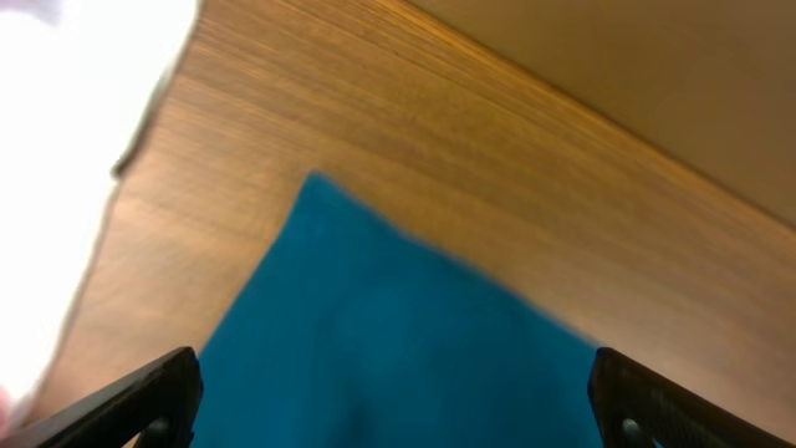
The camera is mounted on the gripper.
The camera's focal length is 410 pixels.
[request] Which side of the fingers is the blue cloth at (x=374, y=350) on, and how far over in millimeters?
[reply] My estimate is 12 millimetres left.
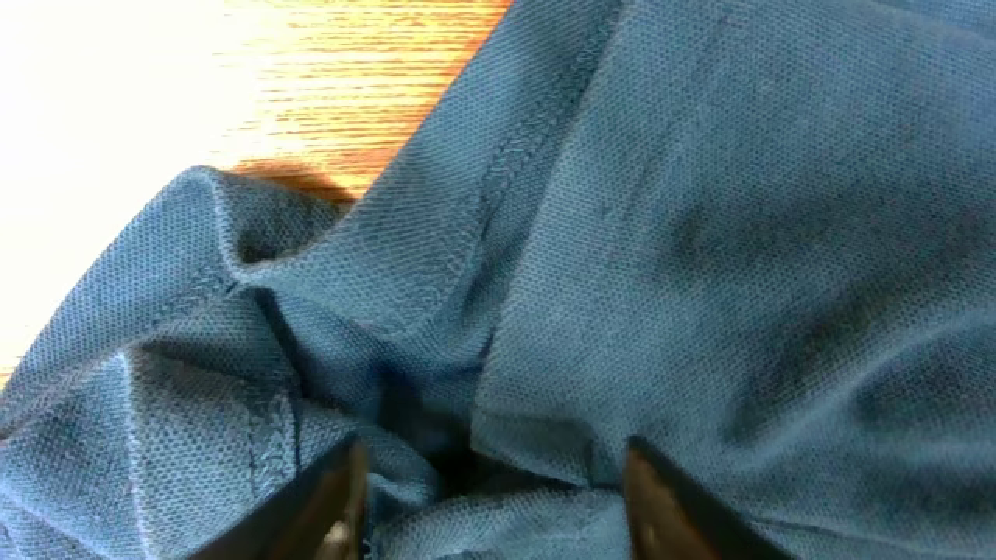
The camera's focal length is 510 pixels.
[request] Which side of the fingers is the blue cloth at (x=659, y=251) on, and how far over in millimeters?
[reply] My estimate is 33 millimetres right.
